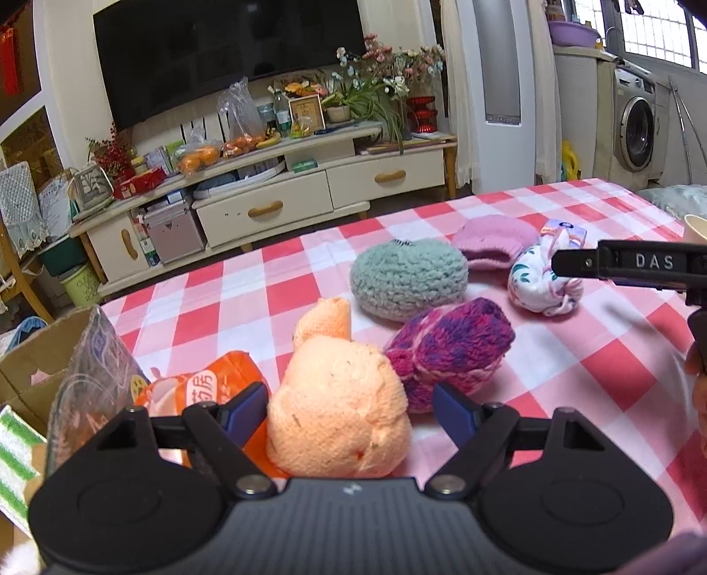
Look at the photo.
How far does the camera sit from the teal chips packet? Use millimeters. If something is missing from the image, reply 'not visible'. not visible
Is there an orange packet in this image? Yes or no? Yes.
How far is pixel <152, 461> located from the grey-green knit ball near <409, 281>? Use millimeters. If something is missing from the image, reply 'not visible'. That's roughly 209 mm.
quick q: pixel <250, 117> under 800 mm from the cam? Yes or no? No.
